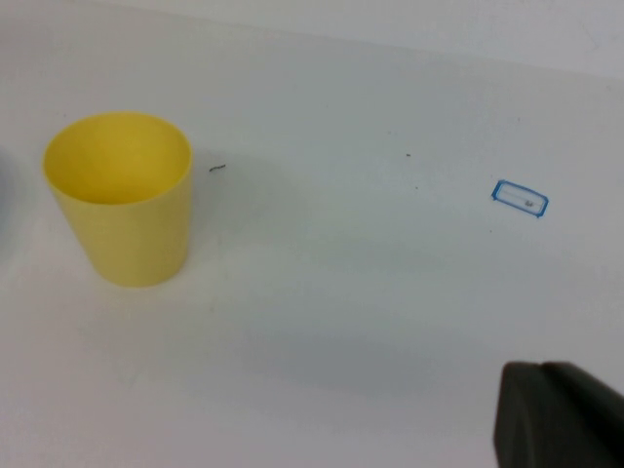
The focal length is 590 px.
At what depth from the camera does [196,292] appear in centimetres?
37.0

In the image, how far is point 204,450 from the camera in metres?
0.305

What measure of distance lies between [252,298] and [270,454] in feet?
0.326

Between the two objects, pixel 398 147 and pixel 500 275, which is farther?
pixel 398 147

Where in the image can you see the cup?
[123,201]

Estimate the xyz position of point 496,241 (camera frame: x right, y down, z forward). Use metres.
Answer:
(0.138, 0.000, 0.424)

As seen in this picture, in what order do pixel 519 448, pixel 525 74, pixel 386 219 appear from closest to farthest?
pixel 519 448 < pixel 386 219 < pixel 525 74

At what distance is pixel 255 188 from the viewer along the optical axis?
1.441 ft

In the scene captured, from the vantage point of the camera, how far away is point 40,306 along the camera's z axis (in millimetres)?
354

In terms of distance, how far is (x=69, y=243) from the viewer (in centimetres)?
38.5

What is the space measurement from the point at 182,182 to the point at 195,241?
91mm

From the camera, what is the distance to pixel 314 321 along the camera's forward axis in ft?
1.194

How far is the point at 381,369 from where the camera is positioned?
34.6cm

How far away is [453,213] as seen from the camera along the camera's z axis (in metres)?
0.440

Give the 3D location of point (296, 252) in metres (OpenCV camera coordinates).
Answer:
(-0.005, 0.008, 0.401)

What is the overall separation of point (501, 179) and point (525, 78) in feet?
0.514

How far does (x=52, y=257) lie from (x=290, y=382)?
0.174m

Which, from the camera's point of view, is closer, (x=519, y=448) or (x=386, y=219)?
(x=519, y=448)
